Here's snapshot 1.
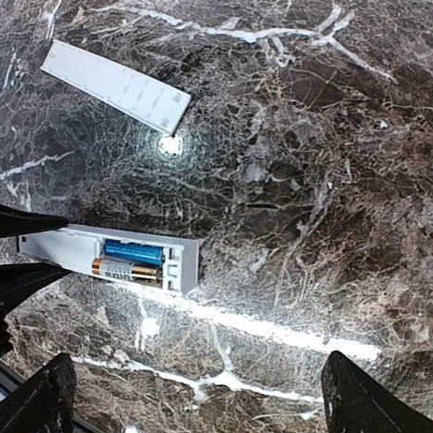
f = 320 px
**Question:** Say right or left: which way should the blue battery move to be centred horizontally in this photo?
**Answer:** right

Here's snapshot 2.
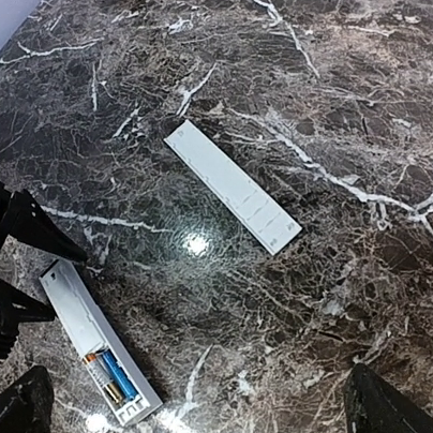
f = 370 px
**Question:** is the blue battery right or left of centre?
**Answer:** left

